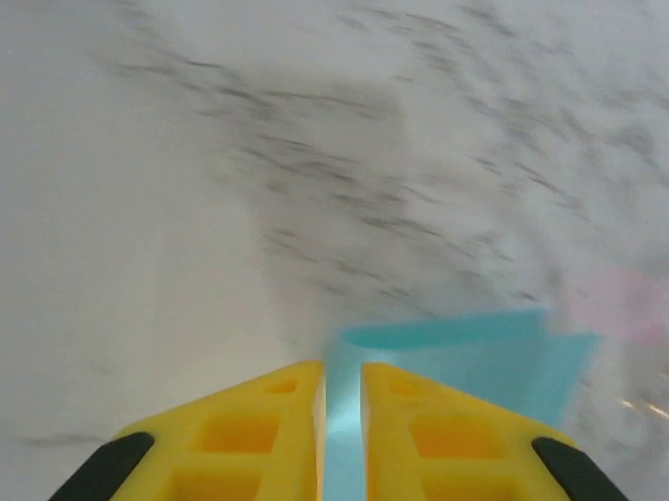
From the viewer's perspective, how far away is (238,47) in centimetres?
10.6

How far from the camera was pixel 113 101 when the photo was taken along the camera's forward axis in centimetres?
9.4

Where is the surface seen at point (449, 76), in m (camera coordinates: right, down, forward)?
(0.034, -0.052, 0.142)

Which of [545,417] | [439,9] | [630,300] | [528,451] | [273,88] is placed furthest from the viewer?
[630,300]

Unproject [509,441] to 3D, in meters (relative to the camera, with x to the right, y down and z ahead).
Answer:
(0.023, 0.025, 0.063)

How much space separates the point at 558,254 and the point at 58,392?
0.546 ft

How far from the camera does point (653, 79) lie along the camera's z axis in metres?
0.210

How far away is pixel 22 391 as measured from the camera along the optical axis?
0.296 ft

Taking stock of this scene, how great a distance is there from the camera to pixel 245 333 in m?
0.114

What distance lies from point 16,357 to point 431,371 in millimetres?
112

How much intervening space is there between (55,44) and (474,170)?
0.117 m

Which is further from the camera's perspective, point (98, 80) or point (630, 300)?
point (630, 300)

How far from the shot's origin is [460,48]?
0.471 feet

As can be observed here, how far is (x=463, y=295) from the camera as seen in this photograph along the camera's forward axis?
0.154 metres

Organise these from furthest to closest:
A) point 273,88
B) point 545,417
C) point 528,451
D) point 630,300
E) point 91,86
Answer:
point 630,300 → point 545,417 → point 273,88 → point 91,86 → point 528,451

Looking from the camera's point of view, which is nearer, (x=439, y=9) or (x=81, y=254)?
(x=81, y=254)

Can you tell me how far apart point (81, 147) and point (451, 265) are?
106 mm

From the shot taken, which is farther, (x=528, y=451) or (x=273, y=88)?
(x=273, y=88)

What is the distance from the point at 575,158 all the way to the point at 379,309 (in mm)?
106

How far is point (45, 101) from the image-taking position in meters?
0.088

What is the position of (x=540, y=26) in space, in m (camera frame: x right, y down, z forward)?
(0.072, -0.078, 0.164)

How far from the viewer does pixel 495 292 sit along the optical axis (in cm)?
16.3

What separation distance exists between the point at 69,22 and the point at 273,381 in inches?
2.99
